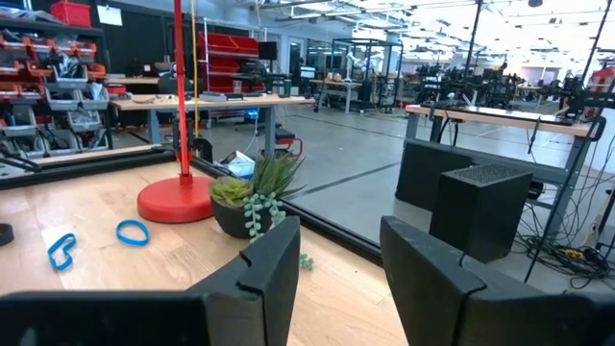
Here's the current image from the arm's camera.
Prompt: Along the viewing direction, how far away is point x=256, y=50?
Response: It's roughly 452.3 cm from the lens.

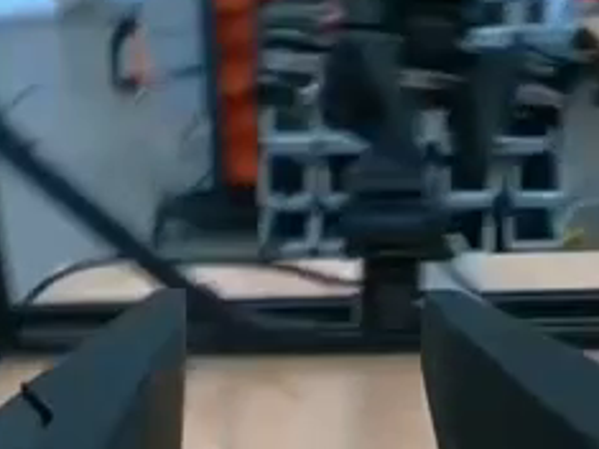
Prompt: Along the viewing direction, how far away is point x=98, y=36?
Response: It's roughly 502.3 cm from the lens.

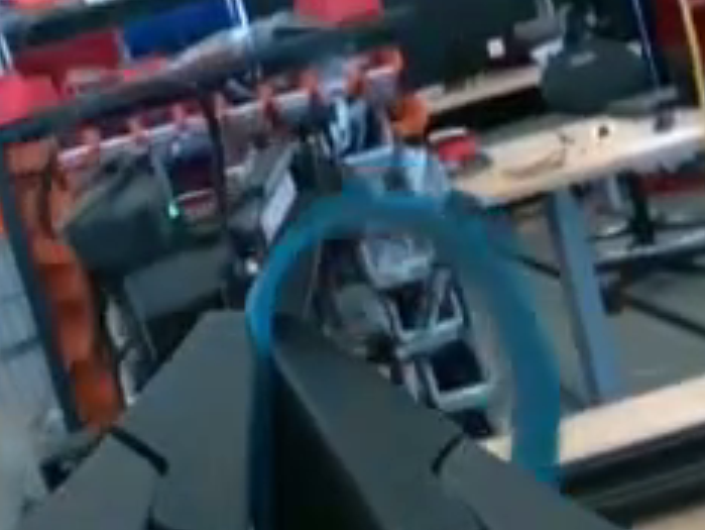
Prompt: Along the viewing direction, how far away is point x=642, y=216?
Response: It's roughly 390.0 cm from the lens.

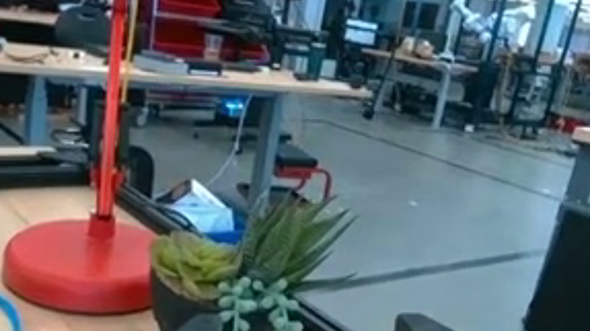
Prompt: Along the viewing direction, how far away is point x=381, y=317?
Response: It's roughly 251.3 cm from the lens.

